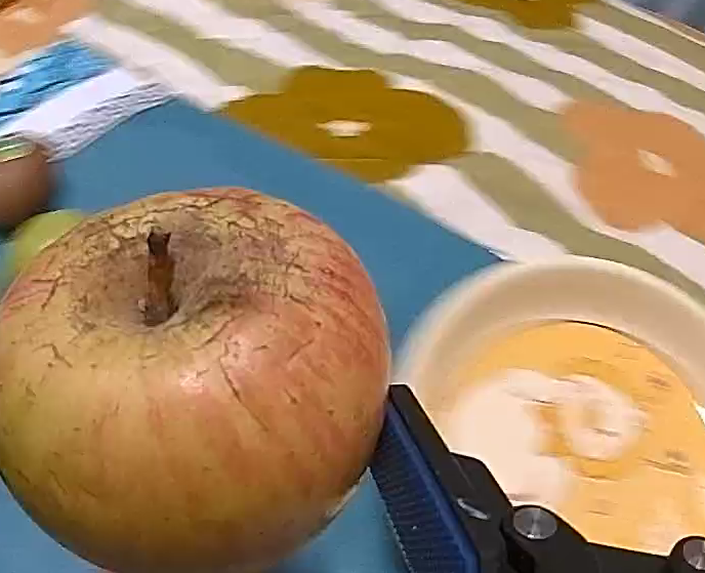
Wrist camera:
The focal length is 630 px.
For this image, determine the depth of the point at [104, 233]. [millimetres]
99
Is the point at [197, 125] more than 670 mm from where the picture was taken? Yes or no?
no
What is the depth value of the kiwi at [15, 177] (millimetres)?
297
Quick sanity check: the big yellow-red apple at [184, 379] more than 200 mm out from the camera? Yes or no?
no
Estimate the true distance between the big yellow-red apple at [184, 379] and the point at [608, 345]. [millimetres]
272
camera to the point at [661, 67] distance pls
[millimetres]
894
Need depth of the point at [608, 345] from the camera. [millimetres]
302
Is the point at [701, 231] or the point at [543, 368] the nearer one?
point at [543, 368]
